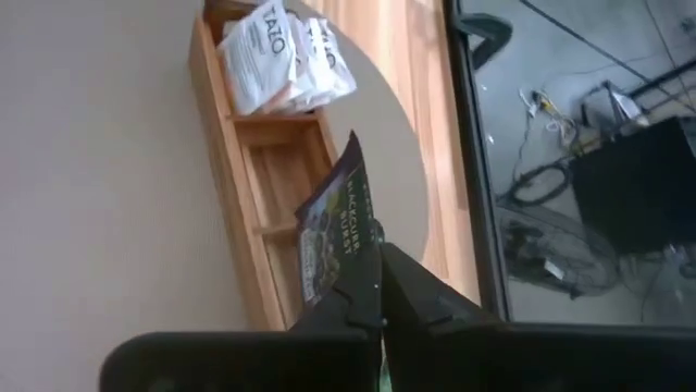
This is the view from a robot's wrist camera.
(1) Out of point column 533, row 85 and point column 460, row 110, which one is the farther away?
Solution: point column 533, row 85
(2) Estimate how far from the lens point column 168, row 228 is.
Solution: 9.2 inches
(3) What distance is point column 599, row 194 from the camera at?
Solution: 77.7 inches
(4) Say the depth of point column 231, row 84.
Solution: 9.6 inches
